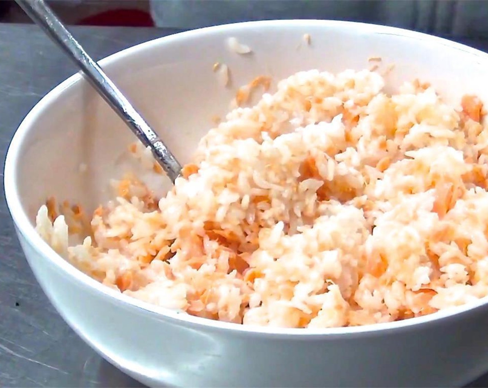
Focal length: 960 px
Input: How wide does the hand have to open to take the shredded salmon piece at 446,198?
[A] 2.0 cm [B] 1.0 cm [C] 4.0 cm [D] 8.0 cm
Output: B
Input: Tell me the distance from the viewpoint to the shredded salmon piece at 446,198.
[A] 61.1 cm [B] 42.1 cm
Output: B
